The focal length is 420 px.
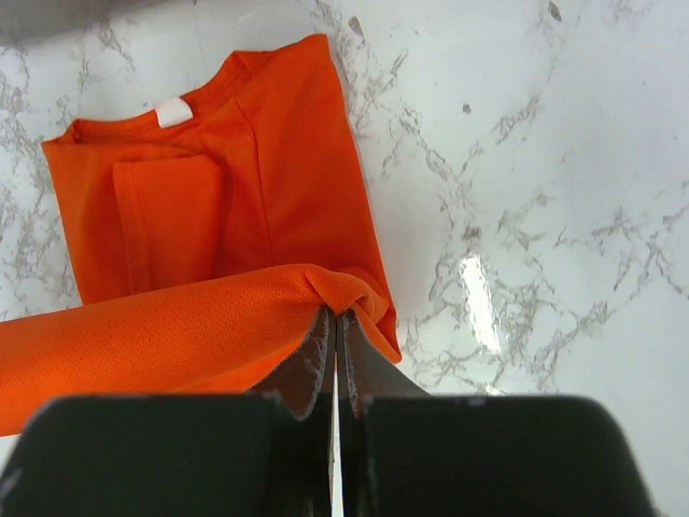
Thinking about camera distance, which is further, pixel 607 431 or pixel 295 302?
pixel 295 302

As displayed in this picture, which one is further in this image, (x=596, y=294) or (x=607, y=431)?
(x=596, y=294)

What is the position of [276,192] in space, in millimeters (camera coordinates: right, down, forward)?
(-45, -46, 287)

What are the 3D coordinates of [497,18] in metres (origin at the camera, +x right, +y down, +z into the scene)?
(0.102, -0.157, 0.272)

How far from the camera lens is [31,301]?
0.336 meters

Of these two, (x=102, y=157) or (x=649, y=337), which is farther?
(x=102, y=157)

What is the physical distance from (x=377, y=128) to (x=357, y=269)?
3.84 inches

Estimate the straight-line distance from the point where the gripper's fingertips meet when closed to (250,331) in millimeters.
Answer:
34

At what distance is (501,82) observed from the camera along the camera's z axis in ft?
0.900

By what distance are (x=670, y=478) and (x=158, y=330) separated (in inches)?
12.86

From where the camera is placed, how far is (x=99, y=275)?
31.1cm

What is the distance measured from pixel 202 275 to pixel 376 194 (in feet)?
0.438

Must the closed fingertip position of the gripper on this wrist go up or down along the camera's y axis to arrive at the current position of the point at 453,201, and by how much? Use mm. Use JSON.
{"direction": "up", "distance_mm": 59}

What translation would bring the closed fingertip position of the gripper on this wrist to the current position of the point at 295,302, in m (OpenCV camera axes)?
(-0.015, -0.005, 0.005)

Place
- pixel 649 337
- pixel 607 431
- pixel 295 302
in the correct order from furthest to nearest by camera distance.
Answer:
pixel 649 337 → pixel 295 302 → pixel 607 431

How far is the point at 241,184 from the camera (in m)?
0.292

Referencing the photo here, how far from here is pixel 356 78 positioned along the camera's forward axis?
288 mm

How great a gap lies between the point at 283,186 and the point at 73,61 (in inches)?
7.78

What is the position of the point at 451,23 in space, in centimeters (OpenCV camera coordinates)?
(7.2, -15.7, 27.7)

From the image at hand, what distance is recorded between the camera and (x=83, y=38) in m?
0.317

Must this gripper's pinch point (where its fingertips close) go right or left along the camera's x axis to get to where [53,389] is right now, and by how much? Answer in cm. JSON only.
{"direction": "left", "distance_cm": 10.5}

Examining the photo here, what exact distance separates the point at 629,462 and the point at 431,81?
11.28 inches

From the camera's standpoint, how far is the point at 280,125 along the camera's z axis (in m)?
0.285

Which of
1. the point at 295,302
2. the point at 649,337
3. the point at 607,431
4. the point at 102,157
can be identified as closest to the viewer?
the point at 607,431

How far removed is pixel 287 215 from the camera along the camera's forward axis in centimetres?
28.7

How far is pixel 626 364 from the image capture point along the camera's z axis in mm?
272

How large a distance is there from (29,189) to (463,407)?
1.312 ft
